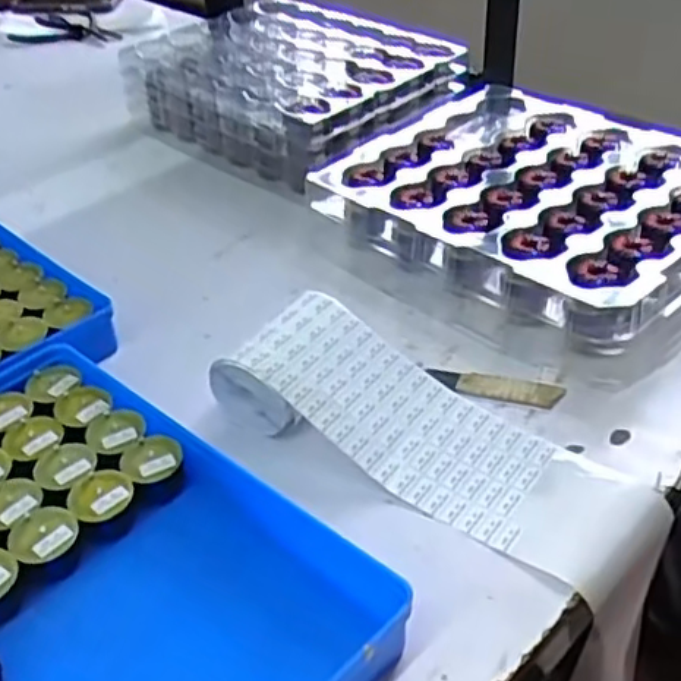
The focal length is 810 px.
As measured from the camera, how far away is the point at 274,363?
504 mm

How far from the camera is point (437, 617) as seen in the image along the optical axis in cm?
41.2

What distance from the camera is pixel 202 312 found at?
652 mm

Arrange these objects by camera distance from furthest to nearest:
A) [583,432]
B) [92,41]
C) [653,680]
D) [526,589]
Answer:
[92,41], [653,680], [583,432], [526,589]

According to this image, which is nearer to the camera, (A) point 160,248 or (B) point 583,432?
(B) point 583,432

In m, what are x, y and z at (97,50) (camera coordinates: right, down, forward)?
(-0.342, -0.407, 1.157)

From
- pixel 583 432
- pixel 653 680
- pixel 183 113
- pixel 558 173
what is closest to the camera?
pixel 583 432

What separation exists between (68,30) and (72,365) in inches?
31.27

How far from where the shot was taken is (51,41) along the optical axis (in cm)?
117.8

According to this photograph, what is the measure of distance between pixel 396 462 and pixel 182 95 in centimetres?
51.6

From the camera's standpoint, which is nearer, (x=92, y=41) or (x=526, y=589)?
(x=526, y=589)

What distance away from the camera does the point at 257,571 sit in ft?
1.435

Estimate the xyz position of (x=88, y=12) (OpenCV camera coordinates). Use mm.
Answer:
(-379, -494, 1241)

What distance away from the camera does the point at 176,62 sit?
89.0 centimetres

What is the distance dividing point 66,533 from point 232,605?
97mm

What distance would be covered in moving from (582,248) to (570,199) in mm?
74

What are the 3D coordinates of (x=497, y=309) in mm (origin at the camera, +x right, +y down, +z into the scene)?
(112, -22, 584)

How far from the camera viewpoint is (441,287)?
0.613 metres

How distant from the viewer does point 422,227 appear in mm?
605

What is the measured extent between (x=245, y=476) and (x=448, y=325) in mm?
229

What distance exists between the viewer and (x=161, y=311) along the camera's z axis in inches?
26.26

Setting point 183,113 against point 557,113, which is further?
point 183,113

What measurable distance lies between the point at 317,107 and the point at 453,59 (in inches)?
6.56
